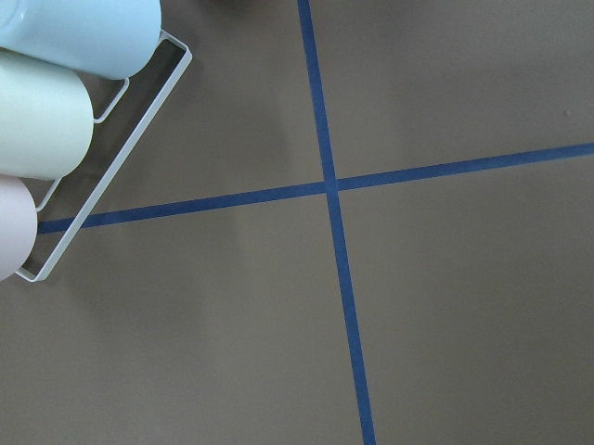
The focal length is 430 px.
How far is the cup rack seen at column 137, row 133 located from the spot at column 578, row 333, in metres? No need to be exact. Number only.
Answer: 0.40
distance from camera to the cup rack seen at column 137, row 133, in metres? No need to be exact. Number only.
Answer: 0.35
does the camera sit more than 0.7 m from the spot at column 110, row 363
Answer: Nope.
